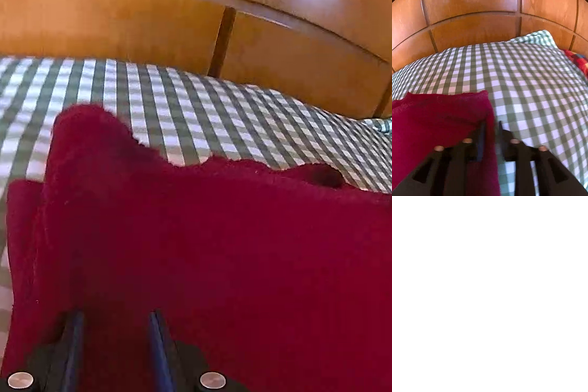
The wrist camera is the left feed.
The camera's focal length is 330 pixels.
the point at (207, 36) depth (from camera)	50 cm.
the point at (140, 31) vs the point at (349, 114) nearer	The point at (140, 31).
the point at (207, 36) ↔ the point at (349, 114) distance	35 cm.
